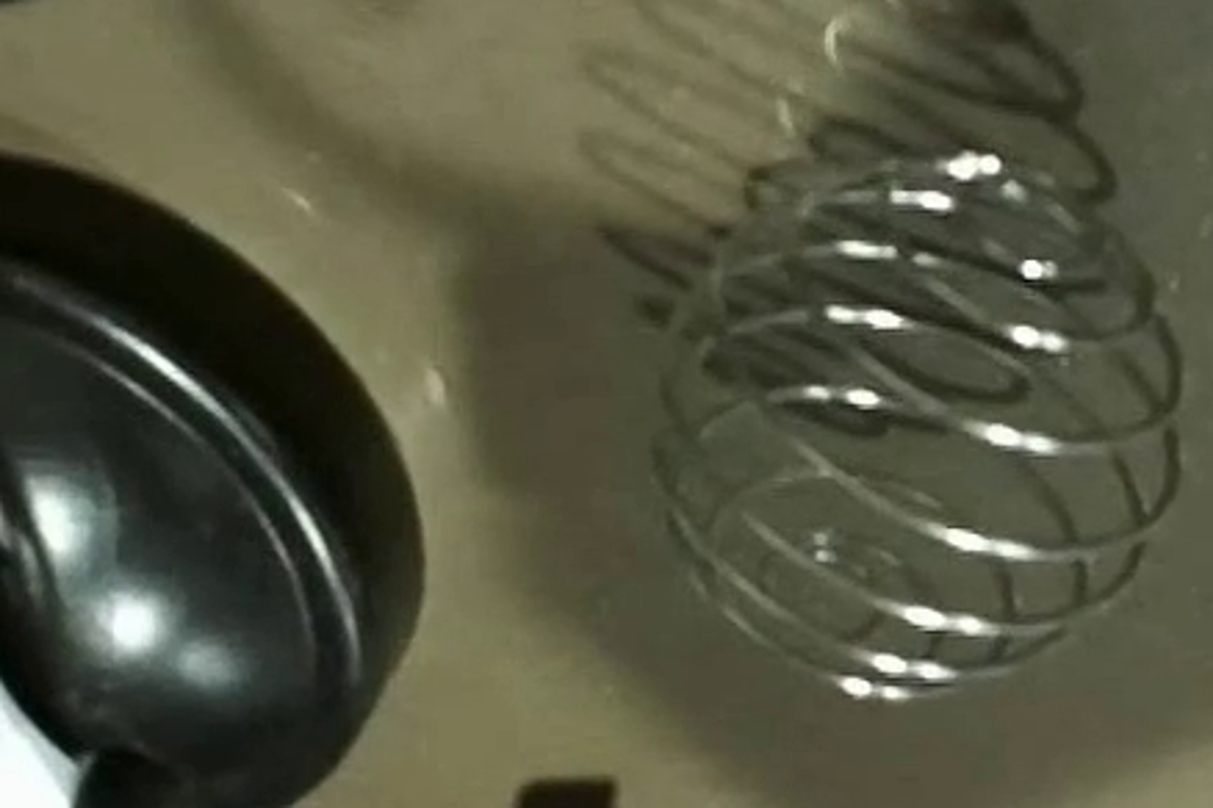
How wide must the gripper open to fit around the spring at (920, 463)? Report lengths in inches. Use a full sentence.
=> The real-world width of the spring at (920, 463) is close to 2.5 inches.
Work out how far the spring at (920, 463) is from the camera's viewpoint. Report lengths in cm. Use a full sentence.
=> From where the picture was taken, the spring at (920, 463) is about 23.7 centimeters away.
